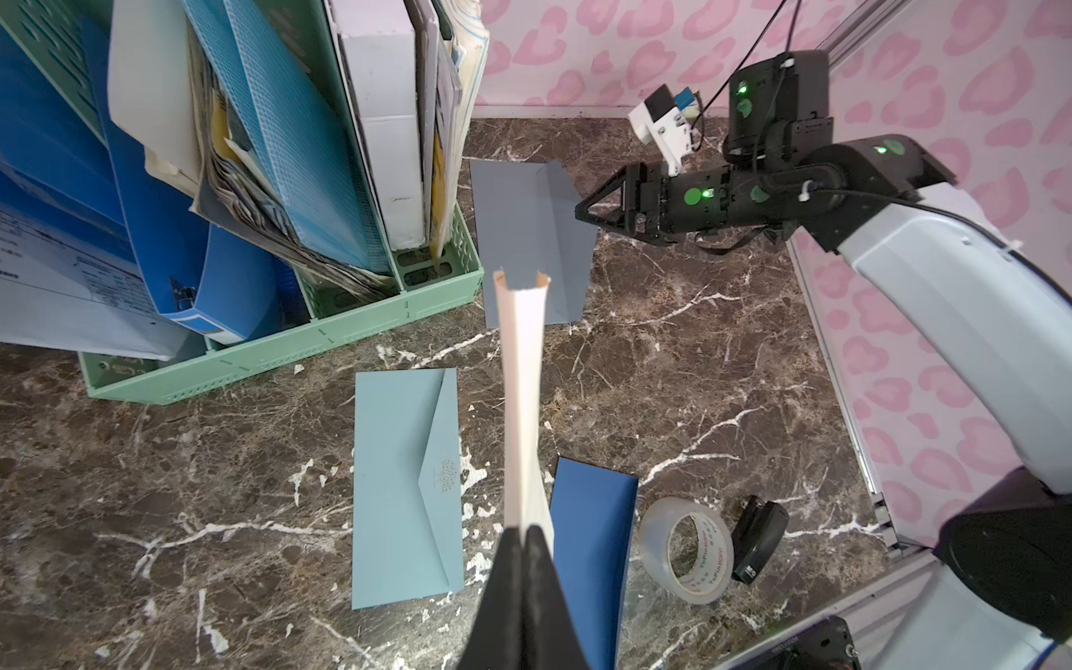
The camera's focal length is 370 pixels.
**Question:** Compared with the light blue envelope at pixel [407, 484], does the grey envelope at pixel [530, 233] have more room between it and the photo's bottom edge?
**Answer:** Yes.

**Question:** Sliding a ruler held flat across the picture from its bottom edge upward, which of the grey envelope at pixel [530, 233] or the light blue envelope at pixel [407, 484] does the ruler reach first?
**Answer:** The light blue envelope.

